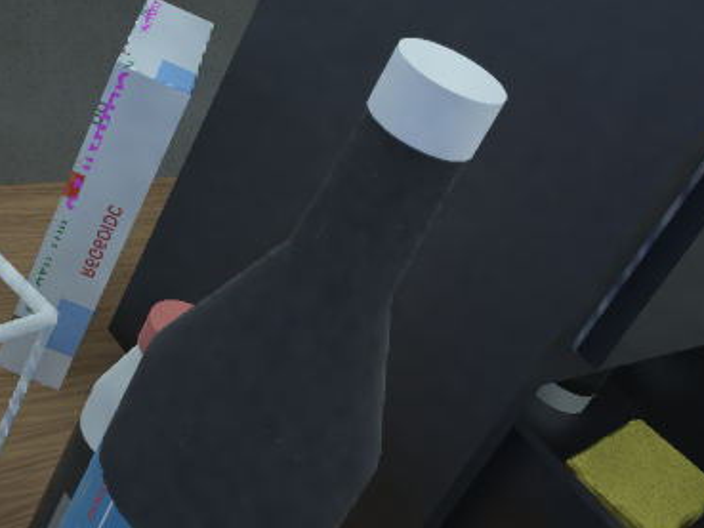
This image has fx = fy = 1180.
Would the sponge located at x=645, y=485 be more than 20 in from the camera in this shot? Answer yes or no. Yes.
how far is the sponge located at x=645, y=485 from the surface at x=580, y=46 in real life ~12.4 in.
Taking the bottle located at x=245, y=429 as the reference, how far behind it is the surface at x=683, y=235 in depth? ~5.4 in.
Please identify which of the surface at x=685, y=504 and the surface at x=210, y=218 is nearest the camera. The surface at x=210, y=218.
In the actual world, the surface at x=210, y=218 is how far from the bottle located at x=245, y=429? ~11.2 in.
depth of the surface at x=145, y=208 ~30.4 in.
